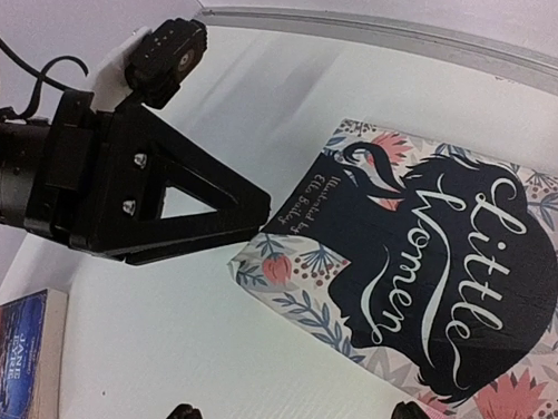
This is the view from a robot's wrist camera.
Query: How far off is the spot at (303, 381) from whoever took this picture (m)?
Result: 0.205
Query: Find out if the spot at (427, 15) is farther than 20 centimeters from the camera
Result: Yep
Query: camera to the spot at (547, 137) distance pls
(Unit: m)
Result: 0.192
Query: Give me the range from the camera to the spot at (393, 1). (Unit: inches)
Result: 12.0
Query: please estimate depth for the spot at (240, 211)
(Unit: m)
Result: 0.177
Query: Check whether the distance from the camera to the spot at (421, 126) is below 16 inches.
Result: Yep
